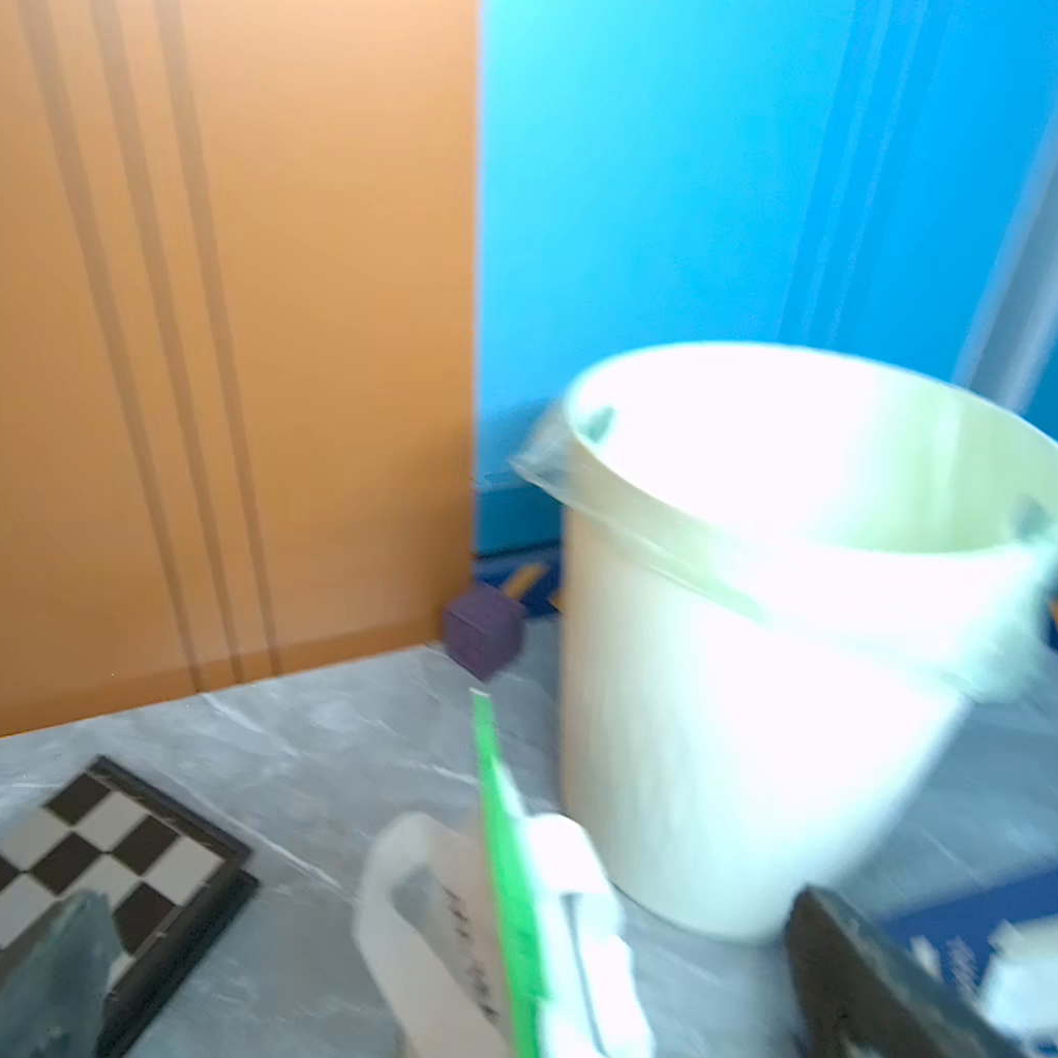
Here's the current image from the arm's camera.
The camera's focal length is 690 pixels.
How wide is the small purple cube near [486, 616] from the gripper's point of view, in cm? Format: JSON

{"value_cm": 7.6}

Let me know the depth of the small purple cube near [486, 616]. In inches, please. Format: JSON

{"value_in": 25.3}

